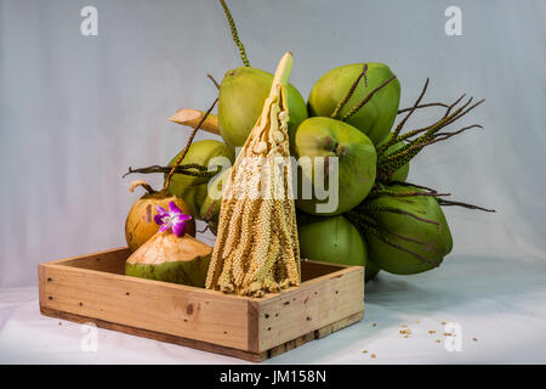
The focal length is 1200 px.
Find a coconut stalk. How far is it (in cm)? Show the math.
Position in the image: (260, 208)
Edge pixels: (248, 293), (286, 52)
Size in pixels = sqrt((286 - 248)**2 + (293 - 52)**2) = 244 px
Real size ~ 36.0 cm
Distance from the camera = focal length * real size / size in pixels = 1200 * 36.0 / 244 = 177.0 cm
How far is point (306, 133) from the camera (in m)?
1.919
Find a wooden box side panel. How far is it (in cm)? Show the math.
Position in the image: (146, 305)
Edge pixels: (39, 281), (248, 325)
Size in pixels = sqrt((248 - 39)**2 + (325 - 281)**2) = 214 px
Real size ~ 31.8 cm
Distance from the camera = focal length * real size / size in pixels = 1200 * 31.8 / 214 = 178.3 cm
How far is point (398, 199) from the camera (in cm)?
203.2
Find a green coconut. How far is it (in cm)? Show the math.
Position in the image: (347, 164)
Edge pixels: (329, 118), (336, 213)
Size in pixels = sqrt((336 - 329)**2 + (213 - 118)**2) = 95 px
Real size ~ 15.3 cm
Distance from the camera = focal length * real size / size in pixels = 1200 * 15.3 / 95 = 193.3 cm
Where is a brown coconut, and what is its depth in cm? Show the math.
Position in the image: (171, 259)
Edge pixels: (128, 259), (209, 260)
Size in pixels = sqrt((209 - 128)**2 + (260 - 259)**2) = 81 px
Real size ~ 12.5 cm
Distance from the camera = focal length * real size / size in pixels = 1200 * 12.5 / 81 = 185.2 cm
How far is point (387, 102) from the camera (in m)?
2.063
